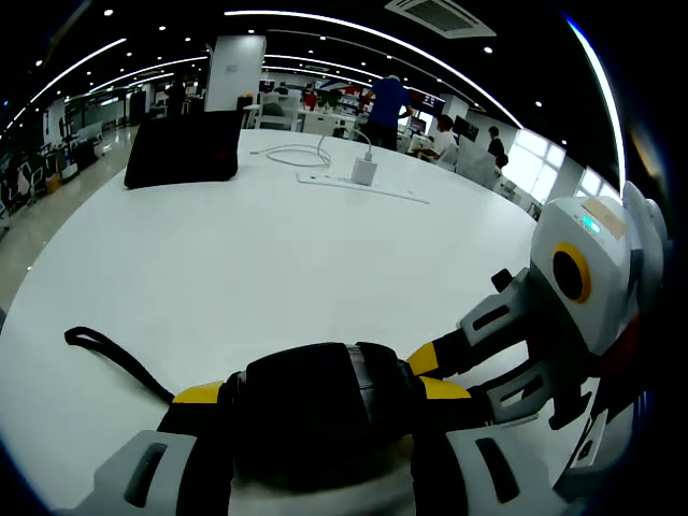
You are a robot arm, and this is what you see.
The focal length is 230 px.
Estimate the distance from the camera to the black tape measure at pixel (321, 414). A rough figure will do.
6 centimetres

The surface at (392, 95) and the surface at (482, 271): which of them is farther from the lens?
the surface at (392, 95)

Need the camera-distance difference: the surface at (407, 128) minus the surface at (190, 267). A rough figure will do.
282 centimetres

Is the surface at (477, 118) at a shallower depth than the surface at (496, 252)?
no

distance the surface at (466, 280) and the black tape measure at pixel (321, 414)
A rough figure will do.
29 centimetres

What's the range from the camera to the surface at (466, 280)? A rough figure will do.
28 centimetres

